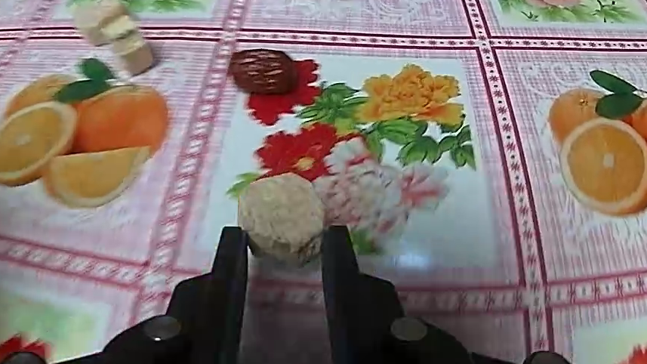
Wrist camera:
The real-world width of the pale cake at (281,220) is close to 2.4 centimetres.
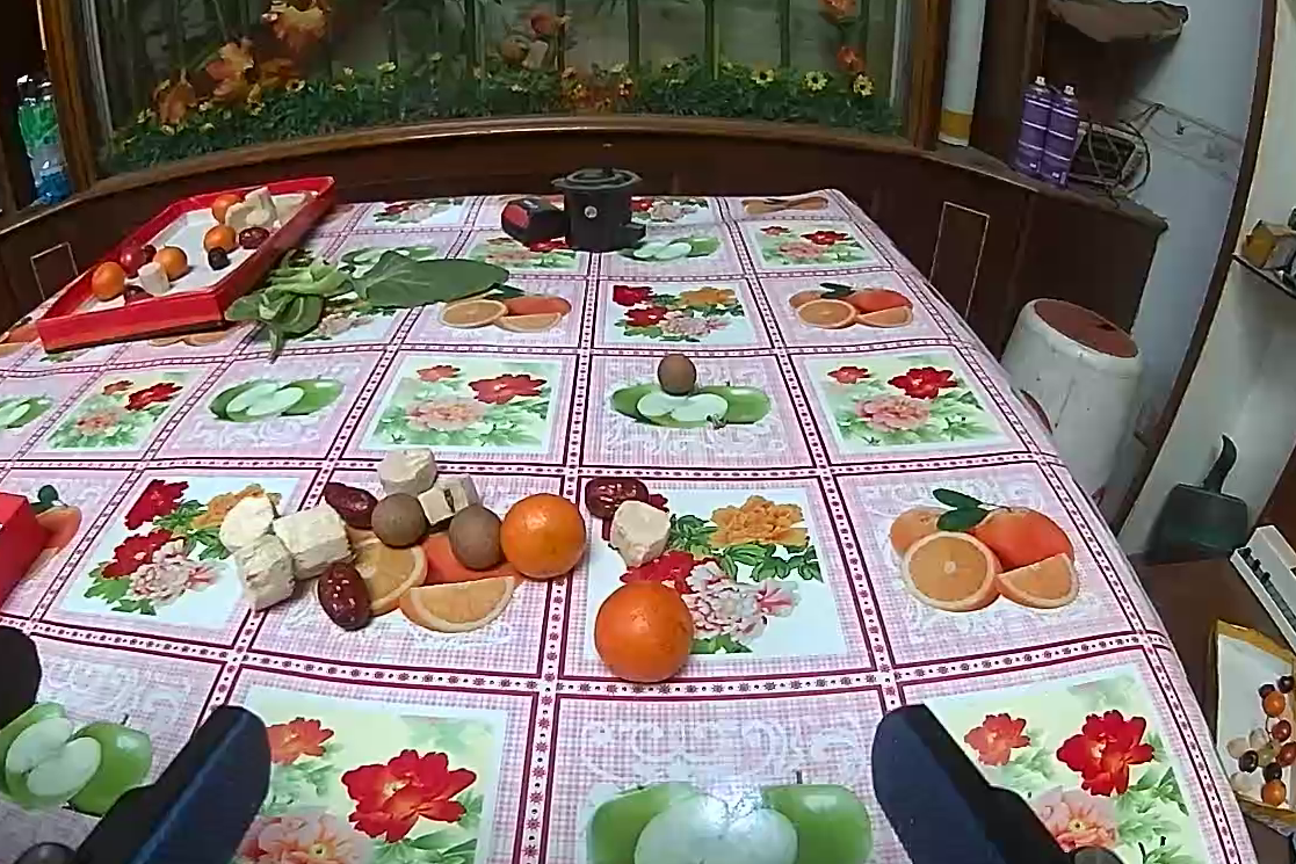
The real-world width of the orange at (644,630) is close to 3.1 centimetres.
